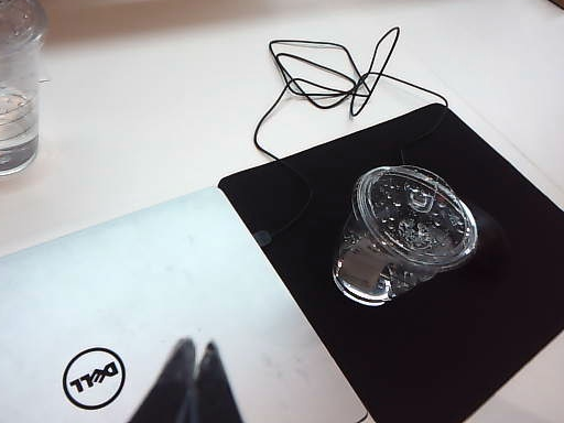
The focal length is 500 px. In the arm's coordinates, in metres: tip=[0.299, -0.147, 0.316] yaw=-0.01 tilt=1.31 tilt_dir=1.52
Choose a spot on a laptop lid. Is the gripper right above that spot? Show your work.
Laptop lid: at (28, 314)
Spot straight below the gripper: below the picture
Offset right in the picture ≈ -0.103 m
Offset up in the picture ≈ 0.137 m
Picture right, in the arm's axes = (cos(yaw), sin(yaw)) = (cos(-0.01), sin(-0.01)) = (1.000, -0.010)
Picture up, in the arm's axes = (-sin(yaw), cos(yaw)) = (0.010, 1.000)
Move = offset right * picture right + offset up * picture up = -0.103 * (1.000, -0.010) + 0.137 * (0.010, 1.000) = (-0.102, 0.138) m
New position = tip + move = (0.299, -0.147) + (-0.102, 0.138) = (0.197, -0.009) m
Distance to move = sqrt((-0.102)^2 + 0.138^2) = 0.172 m
Lined up (within 0.02 m)? 0.172 >= 0.02, so no
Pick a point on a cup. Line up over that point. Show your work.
Cup: at (402, 236)
Spot straight below the gripper: below the picture
Offset right in the picture ≈ 0.156 m
Offset up in the picture ≈ 0.188 m
Picture right, in the arm's axes = (cos(yaw), sin(yaw)) = (cos(-0.01), sin(-0.01)) = (1.000, -0.010)
Picture up, in the arm's axes = (-sin(yaw), cos(yaw)) = (0.010, 1.000)
Move = offset right * picture right + offset up * picture up = 0.156 * (1.000, -0.010) + 0.188 * (0.010, 1.000) = (0.158, 0.186) m
New position = tip + move = (0.299, -0.147) + (0.158, 0.186) = (0.457, 0.039) m
Distance to move = sqrt(0.158^2 + 0.186^2) = 0.244 m
Lined up already (within 0.02 m)? 0.244 >= 0.02, so no
